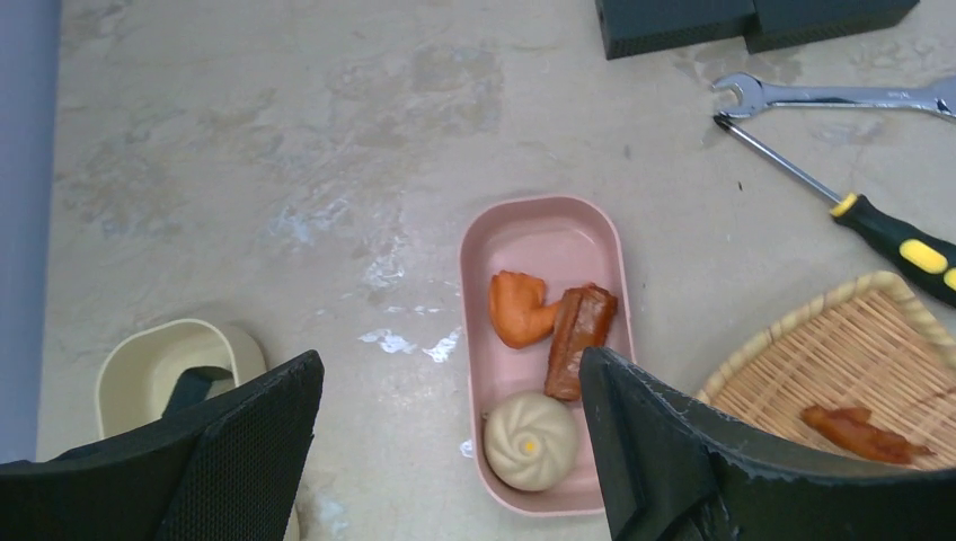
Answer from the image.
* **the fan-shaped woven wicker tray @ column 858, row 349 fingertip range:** 26.8 centimeters
